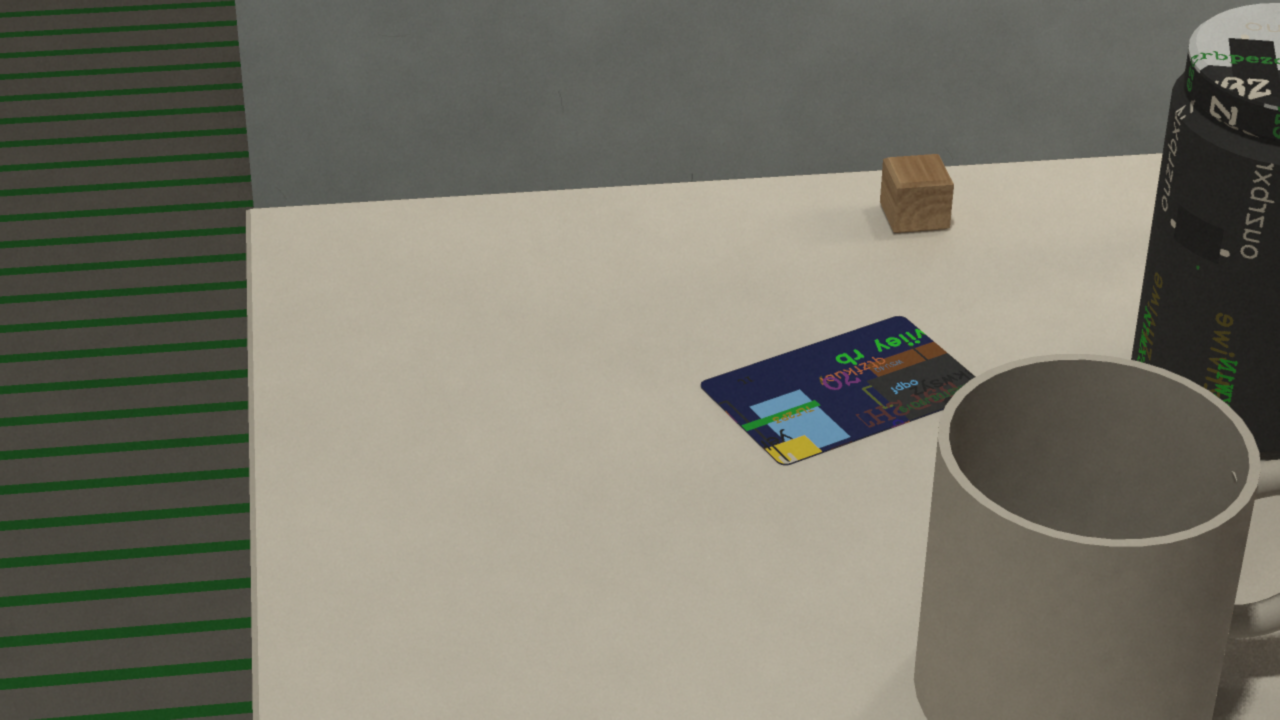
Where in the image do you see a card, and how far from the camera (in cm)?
[839,389], 85.7 cm

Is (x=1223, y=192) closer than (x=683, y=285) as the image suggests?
Yes

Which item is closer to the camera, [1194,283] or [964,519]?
[964,519]

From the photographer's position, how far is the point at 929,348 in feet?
2.88

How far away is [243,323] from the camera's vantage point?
2.21 meters

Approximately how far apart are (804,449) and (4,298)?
1549 millimetres

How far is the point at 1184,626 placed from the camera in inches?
26.48

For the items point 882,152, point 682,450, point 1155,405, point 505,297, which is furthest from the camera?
point 882,152

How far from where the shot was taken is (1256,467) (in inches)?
26.69

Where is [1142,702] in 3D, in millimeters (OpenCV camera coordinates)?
(138, 94, 683)

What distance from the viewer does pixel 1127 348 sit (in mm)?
881

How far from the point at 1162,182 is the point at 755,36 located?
559mm

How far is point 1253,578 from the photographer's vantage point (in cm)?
77.8

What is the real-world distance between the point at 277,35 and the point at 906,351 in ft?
1.77

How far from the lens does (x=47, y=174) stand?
2420 millimetres

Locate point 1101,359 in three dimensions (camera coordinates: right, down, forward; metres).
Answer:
(0.133, 0.000, 0.719)

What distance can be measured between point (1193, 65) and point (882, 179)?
0.19 meters

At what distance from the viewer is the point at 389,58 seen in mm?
1321
